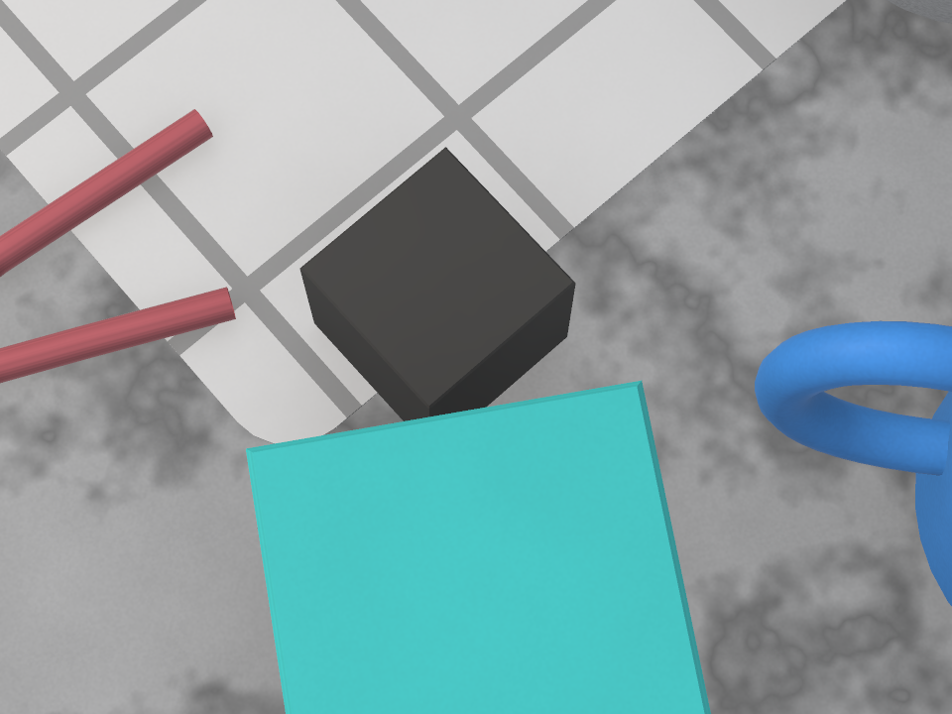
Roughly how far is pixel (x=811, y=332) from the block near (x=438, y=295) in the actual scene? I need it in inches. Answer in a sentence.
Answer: The actual distance between pixel (x=811, y=332) and the block near (x=438, y=295) is close to 2.7 inches.
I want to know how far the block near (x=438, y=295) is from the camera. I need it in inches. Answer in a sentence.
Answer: The block near (x=438, y=295) has a depth from the camera of 13.9 inches.
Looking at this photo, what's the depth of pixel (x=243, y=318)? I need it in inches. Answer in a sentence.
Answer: Measured from the camera, pixel (x=243, y=318) is 15.2 inches away.
